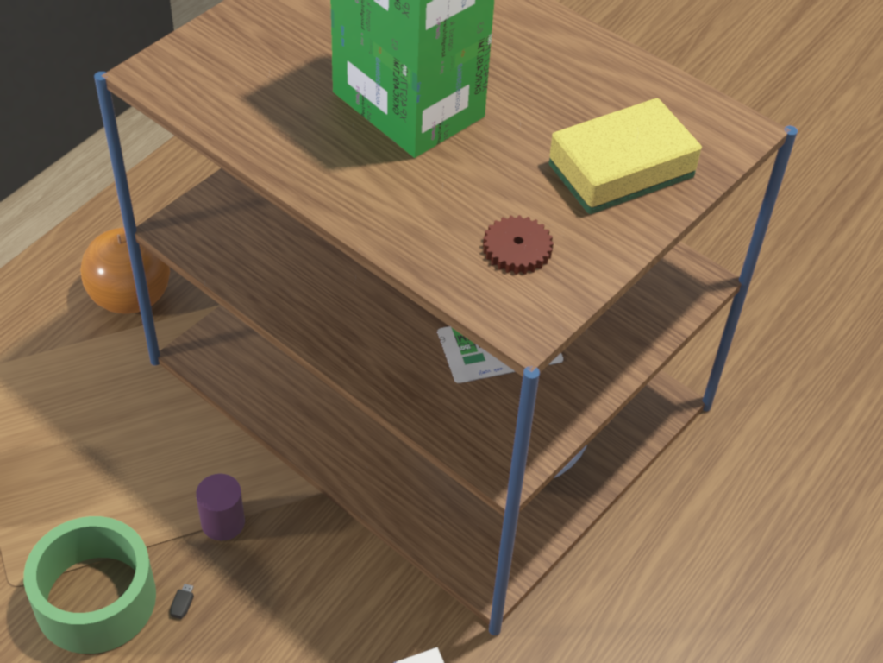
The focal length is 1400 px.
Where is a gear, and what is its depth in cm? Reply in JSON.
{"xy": [517, 244], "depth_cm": 91.3}
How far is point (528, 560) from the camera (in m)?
1.143
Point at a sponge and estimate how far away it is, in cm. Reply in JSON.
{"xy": [623, 155], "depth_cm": 93.9}
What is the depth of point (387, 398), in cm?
104.1
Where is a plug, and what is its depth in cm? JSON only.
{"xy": [182, 602], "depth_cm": 111.2}
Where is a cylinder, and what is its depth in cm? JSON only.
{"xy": [220, 507], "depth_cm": 112.3}
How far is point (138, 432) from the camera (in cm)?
122.1
